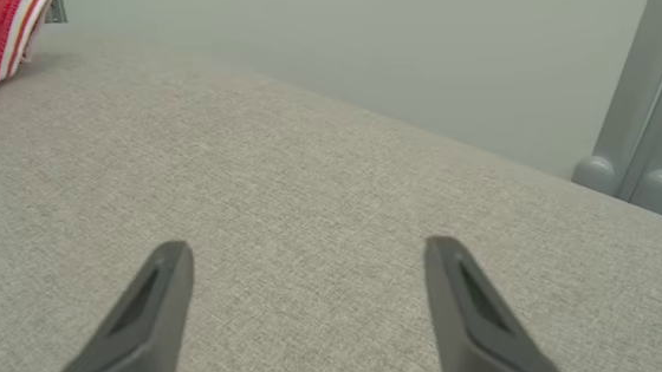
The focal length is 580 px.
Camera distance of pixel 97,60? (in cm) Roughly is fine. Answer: 46 cm.
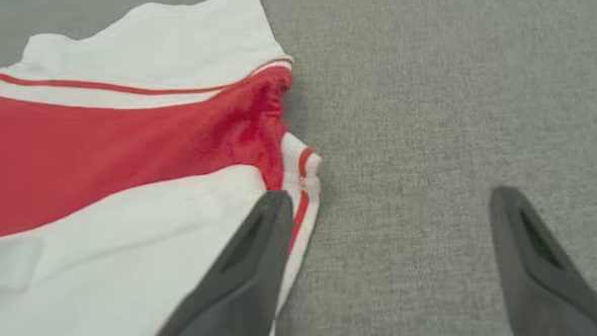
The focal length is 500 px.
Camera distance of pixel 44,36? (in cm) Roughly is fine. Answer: 32 cm.
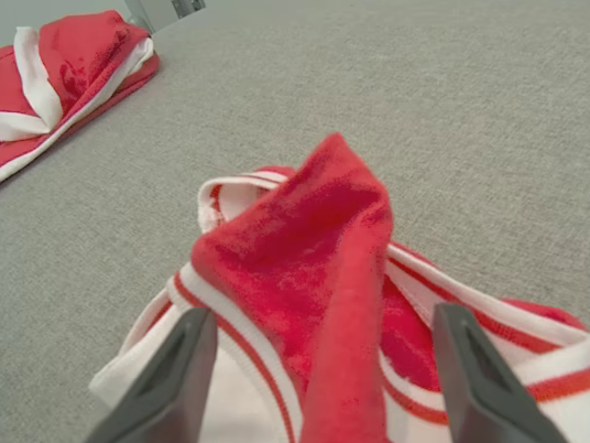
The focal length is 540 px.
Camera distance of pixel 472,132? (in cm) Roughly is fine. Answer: 25 cm.
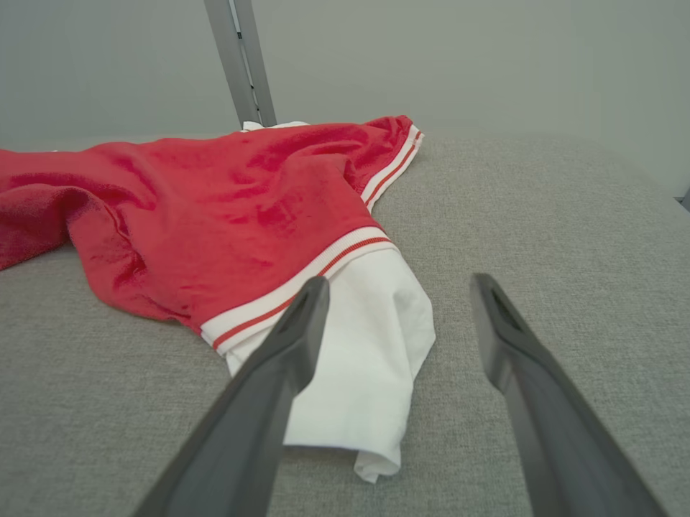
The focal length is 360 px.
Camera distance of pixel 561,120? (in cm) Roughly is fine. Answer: 66 cm.
